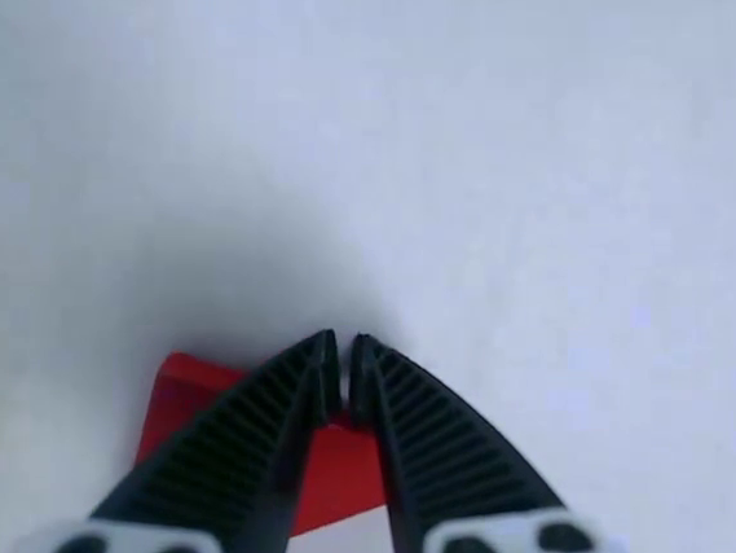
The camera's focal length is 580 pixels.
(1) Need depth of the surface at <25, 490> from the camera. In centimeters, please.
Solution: It's about 14.8 cm away.
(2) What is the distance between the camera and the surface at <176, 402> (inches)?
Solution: That's 4.8 in.
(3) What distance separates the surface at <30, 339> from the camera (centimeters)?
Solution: 13.3 cm.
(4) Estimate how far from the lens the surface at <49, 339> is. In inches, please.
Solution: Maybe 5.2 in.
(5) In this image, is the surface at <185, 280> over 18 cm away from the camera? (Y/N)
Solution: N
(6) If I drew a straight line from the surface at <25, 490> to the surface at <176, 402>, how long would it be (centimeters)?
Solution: It's about 5.9 cm.
